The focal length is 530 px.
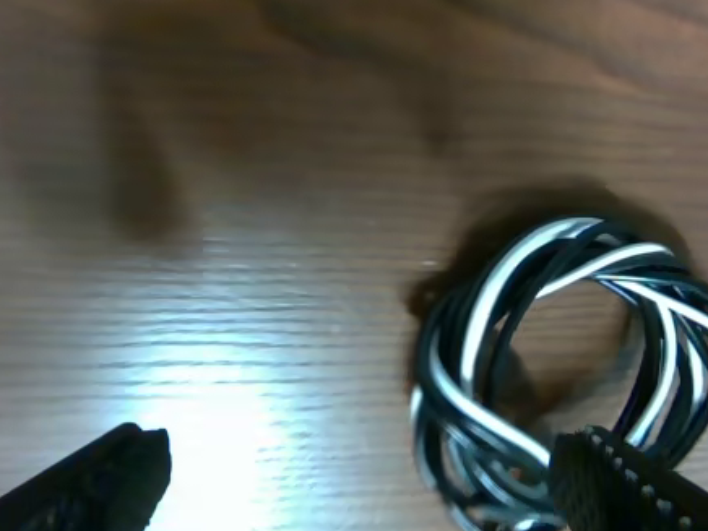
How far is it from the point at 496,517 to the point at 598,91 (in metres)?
0.127

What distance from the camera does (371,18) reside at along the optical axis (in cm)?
13.4

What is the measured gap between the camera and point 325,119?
13.7 centimetres

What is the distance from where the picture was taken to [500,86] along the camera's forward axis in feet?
0.478

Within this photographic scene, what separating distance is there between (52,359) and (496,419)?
11.7 cm

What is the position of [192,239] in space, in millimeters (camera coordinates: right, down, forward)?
(-42, -7, 138)

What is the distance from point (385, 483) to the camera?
17.1 centimetres

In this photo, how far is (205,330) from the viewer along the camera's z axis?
145 mm

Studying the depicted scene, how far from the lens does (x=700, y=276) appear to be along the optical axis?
7.03 inches

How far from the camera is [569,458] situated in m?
0.099

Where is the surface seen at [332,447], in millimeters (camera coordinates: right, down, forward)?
(-7, 56, 163)

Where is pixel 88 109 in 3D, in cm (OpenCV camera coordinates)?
(-6.3, -3.7, 12.5)

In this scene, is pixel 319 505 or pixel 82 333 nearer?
pixel 82 333

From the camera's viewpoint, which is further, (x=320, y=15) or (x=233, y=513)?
(x=233, y=513)

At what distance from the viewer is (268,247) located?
14.3 cm

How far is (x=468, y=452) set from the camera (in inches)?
5.59

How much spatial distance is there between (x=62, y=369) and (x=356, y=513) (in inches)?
3.94

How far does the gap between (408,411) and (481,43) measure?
0.110m

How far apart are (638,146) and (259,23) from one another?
0.117 m

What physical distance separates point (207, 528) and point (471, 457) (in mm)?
84

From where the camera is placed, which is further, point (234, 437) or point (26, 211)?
point (234, 437)
